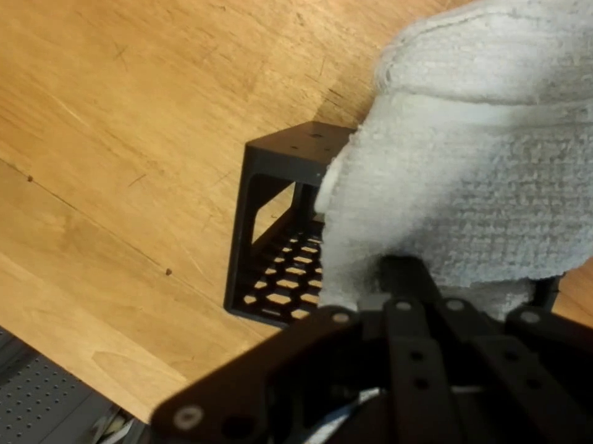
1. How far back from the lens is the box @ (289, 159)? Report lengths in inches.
7.1 in
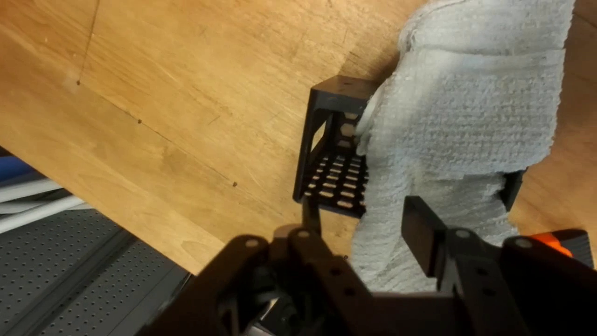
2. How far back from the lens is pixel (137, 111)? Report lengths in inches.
15.8 in
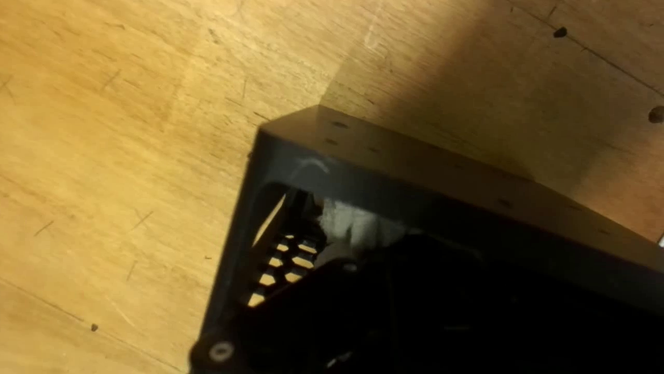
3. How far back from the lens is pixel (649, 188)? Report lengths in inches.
8.4 in
